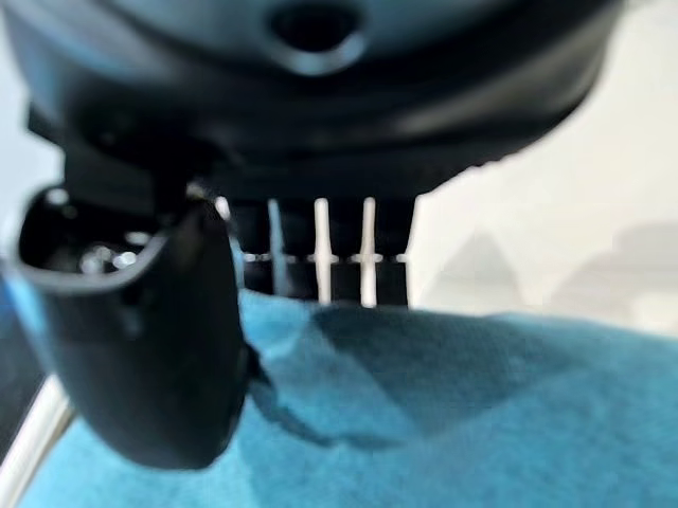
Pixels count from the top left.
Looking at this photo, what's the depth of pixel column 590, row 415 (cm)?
Around 8.7 cm.

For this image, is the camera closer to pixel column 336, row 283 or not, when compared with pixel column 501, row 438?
Nope.

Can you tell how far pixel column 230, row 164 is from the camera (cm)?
Around 6.1 cm.

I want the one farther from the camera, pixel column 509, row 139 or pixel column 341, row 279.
Pixel column 341, row 279.

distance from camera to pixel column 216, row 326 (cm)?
Around 7.4 cm.

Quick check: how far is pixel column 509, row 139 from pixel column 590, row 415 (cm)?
Around 7.9 cm.

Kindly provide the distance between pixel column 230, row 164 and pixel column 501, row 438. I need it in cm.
Around 9.8 cm.

